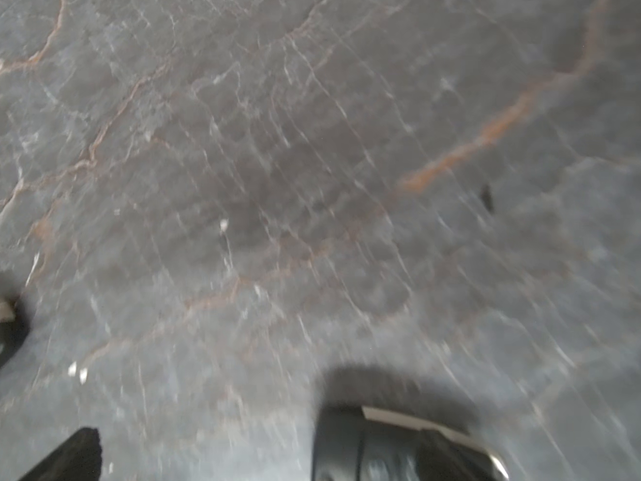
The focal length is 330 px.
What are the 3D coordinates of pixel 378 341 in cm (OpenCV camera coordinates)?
(2.3, 4.0, 14.2)

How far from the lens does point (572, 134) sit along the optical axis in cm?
14.3

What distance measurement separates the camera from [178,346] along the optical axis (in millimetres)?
146

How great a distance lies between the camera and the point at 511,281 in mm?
141

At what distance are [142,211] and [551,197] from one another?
6.86 inches

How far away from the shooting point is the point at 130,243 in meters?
0.149

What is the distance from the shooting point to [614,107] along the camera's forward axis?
0.142m

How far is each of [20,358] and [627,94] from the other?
294 mm

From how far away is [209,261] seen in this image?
147 millimetres

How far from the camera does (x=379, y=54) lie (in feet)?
0.484

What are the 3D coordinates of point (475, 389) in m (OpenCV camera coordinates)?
(0.059, 0.056, 0.139)

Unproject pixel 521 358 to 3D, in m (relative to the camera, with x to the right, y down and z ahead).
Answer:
(0.075, 0.043, 0.139)

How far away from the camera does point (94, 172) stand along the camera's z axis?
152 mm

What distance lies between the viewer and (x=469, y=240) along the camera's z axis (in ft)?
0.467

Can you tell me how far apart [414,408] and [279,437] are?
0.059 metres

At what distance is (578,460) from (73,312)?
228mm

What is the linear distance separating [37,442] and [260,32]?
0.228m

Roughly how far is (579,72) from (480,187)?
5.0cm
